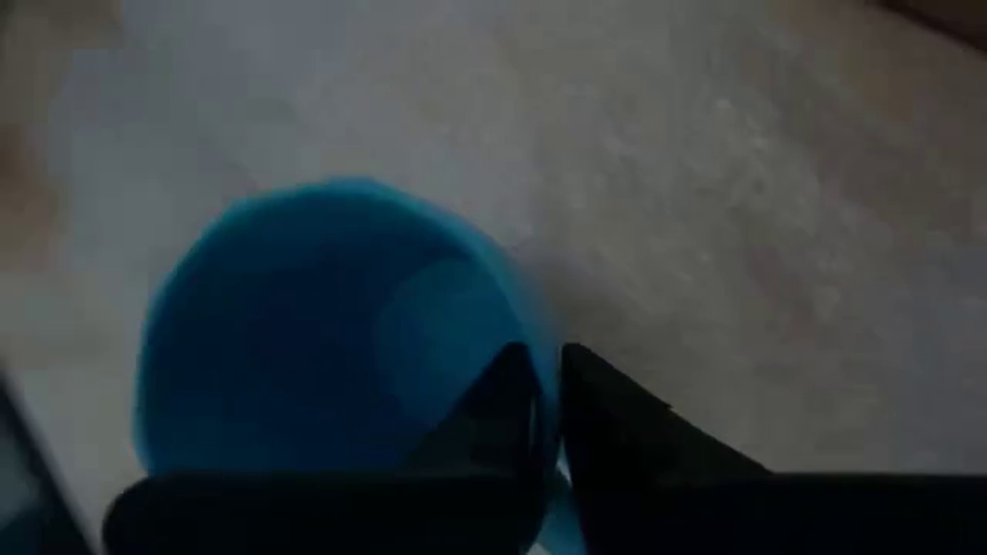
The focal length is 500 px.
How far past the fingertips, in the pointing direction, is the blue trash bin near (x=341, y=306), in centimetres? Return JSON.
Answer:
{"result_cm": 4.1}
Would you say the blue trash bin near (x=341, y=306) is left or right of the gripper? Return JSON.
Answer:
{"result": "left"}
